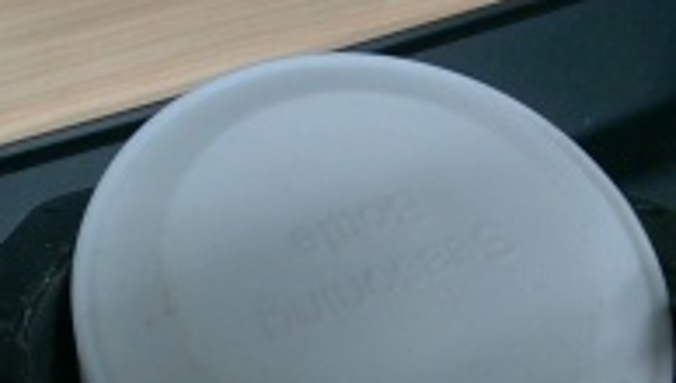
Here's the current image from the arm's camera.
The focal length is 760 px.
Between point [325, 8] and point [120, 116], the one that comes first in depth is point [120, 116].
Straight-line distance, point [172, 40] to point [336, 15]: 0.071 meters.
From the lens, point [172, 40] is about 0.311 meters away.
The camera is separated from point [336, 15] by 0.331 meters.
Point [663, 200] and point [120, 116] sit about 0.191 meters from each other.
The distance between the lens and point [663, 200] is 0.272 meters.
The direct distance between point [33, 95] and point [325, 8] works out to 0.129 meters.
